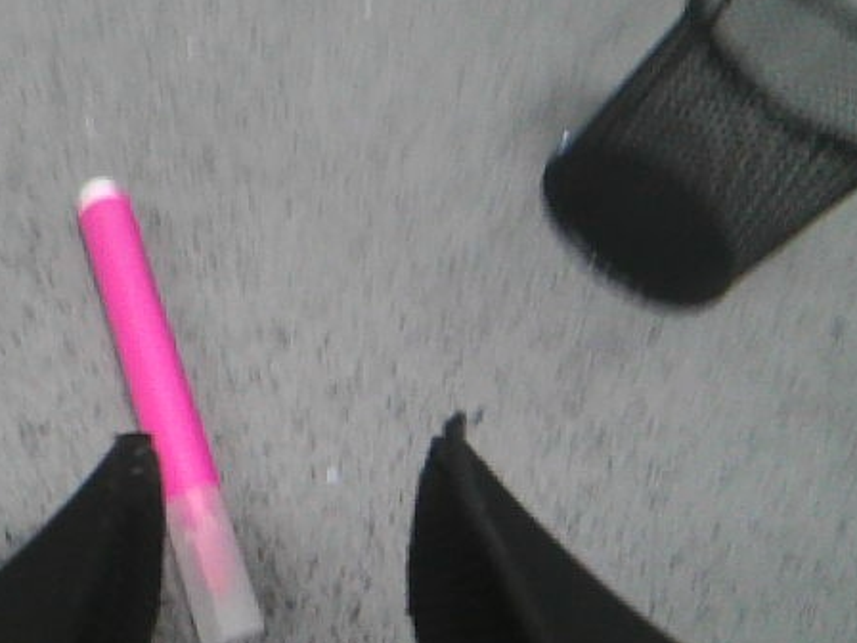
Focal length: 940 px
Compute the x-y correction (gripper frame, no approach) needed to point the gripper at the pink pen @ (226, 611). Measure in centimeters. left: 1.5 / down: 9.0
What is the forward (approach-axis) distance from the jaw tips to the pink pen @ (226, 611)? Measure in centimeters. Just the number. 8.1
